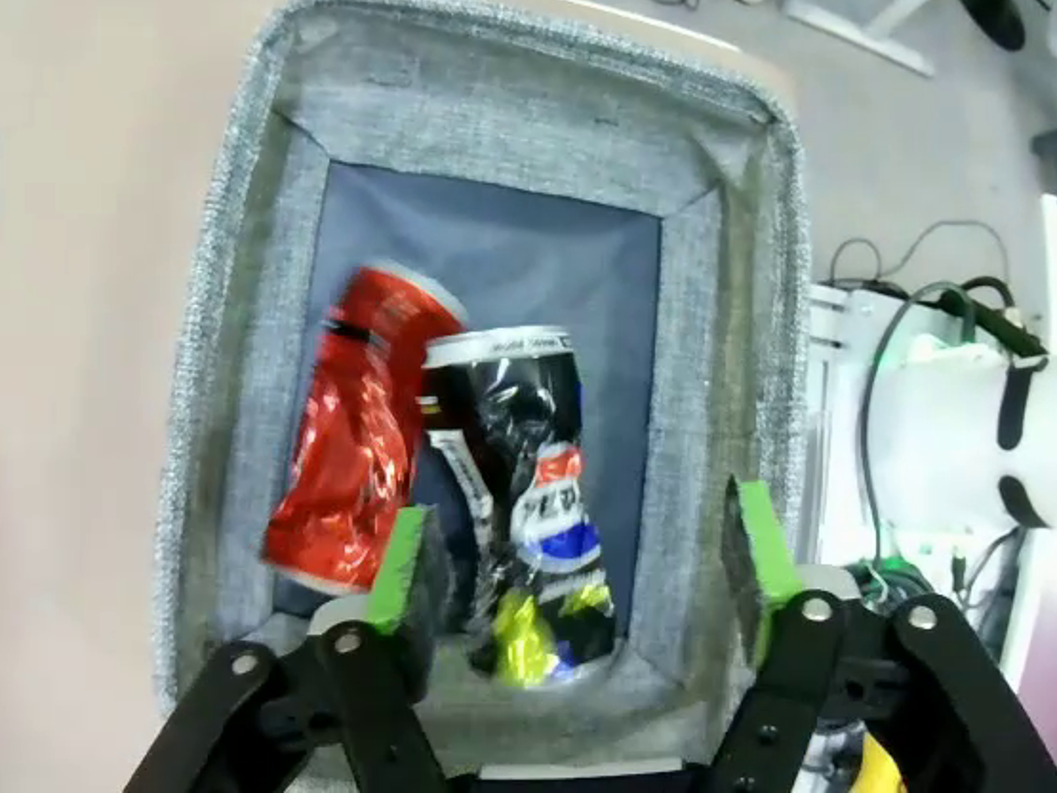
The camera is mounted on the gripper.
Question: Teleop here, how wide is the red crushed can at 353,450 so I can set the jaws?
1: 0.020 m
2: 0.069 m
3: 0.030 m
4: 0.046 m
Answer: 4

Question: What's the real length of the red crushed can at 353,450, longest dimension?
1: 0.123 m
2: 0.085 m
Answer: 1

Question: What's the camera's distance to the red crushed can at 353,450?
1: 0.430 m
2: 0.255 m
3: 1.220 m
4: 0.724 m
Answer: 2

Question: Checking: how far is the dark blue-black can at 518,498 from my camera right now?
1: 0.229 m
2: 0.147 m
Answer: 1

